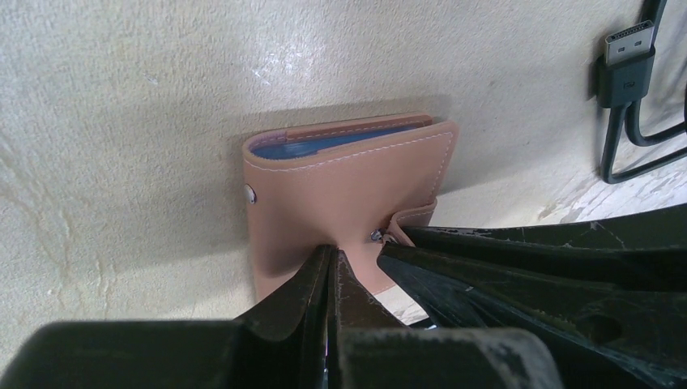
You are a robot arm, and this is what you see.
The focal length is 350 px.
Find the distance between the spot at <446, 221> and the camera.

Maybe 19.7 centimetres.

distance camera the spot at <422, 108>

The spot at <422, 108> sits about 13.3 centimetres away.

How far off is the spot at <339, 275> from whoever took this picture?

That's 10.7 centimetres.

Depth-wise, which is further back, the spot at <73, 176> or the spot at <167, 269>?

Looks like the spot at <167, 269>.

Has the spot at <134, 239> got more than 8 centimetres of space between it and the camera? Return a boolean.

true

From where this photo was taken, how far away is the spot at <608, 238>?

The camera is 10.6 centimetres from the spot at <608, 238>.

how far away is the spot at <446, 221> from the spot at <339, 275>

About 10.8 centimetres.

